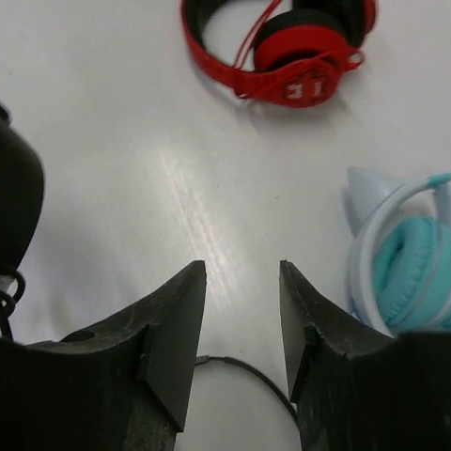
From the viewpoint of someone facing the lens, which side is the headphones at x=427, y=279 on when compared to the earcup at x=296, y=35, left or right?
Left
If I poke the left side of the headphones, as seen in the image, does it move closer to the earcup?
No
